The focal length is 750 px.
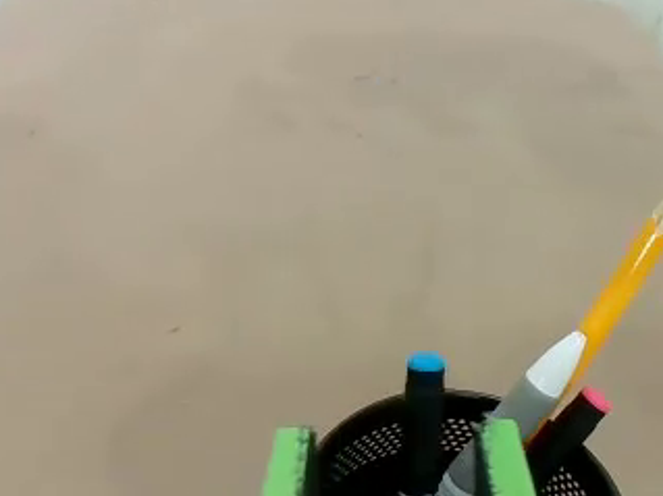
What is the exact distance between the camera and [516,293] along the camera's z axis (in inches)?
14.34

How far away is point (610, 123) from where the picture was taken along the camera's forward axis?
0.508 meters

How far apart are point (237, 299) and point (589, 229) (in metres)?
0.203

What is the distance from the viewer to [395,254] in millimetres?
380

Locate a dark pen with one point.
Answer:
(425, 459)

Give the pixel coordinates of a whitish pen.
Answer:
(539, 387)

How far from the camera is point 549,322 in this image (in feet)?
1.152

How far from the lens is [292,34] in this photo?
0.562 meters

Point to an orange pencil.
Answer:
[622, 293]

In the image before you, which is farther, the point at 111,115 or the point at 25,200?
the point at 111,115

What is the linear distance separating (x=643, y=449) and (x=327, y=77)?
0.328 m

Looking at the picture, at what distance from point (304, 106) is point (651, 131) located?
24.8cm

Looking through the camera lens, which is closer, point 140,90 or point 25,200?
point 25,200

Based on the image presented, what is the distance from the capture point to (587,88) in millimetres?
544

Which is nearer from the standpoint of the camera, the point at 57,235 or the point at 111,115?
the point at 57,235

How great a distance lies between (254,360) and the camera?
1.051 feet

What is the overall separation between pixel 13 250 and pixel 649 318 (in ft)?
1.065

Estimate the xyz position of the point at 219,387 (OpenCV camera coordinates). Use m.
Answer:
(-0.047, 0.058, 0.308)

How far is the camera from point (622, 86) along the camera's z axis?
55.9 centimetres

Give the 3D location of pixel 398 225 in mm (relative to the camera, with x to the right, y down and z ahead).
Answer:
(35, -12, 398)
